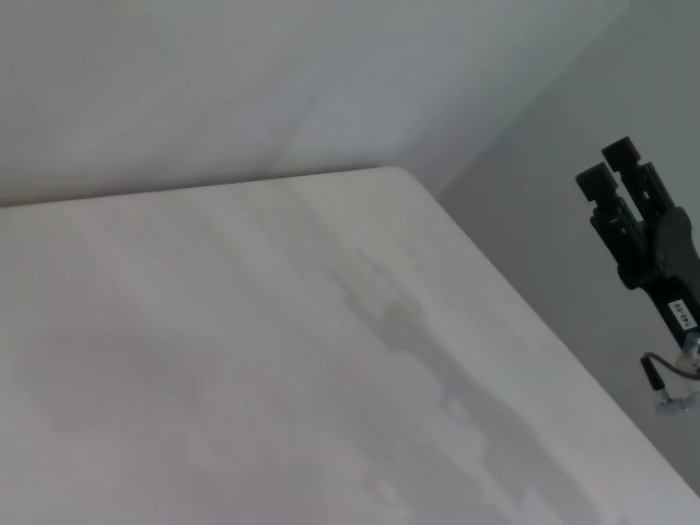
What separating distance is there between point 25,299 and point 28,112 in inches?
3.83

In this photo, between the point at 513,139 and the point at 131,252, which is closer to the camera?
the point at 131,252

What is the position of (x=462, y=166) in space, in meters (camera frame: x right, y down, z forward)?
(0.177, -0.147, 0.990)

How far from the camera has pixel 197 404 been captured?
1.248ft

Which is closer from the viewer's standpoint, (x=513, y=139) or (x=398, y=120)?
(x=398, y=120)

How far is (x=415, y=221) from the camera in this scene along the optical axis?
0.73 m

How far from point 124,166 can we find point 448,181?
25.61 inches

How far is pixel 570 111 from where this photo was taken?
0.95m

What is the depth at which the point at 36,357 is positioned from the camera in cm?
33.6

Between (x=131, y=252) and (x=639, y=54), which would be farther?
(x=639, y=54)

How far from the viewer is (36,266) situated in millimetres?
373

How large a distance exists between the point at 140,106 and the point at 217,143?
98 mm

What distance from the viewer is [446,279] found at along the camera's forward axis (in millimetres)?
687

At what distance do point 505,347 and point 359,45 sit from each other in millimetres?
334

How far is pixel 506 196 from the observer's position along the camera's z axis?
1019 millimetres

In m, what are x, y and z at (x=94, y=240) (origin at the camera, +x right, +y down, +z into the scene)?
(-0.153, -0.016, 0.413)

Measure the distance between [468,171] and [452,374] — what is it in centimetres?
53.4

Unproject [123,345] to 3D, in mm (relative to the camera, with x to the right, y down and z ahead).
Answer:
(-123, 45, 375)

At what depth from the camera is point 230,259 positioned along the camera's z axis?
0.48 meters

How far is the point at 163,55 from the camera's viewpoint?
378mm

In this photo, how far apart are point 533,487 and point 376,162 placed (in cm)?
38.0

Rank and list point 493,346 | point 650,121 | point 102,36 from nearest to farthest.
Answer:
point 102,36 < point 493,346 < point 650,121

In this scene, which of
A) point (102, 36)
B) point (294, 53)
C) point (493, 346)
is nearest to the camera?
point (102, 36)
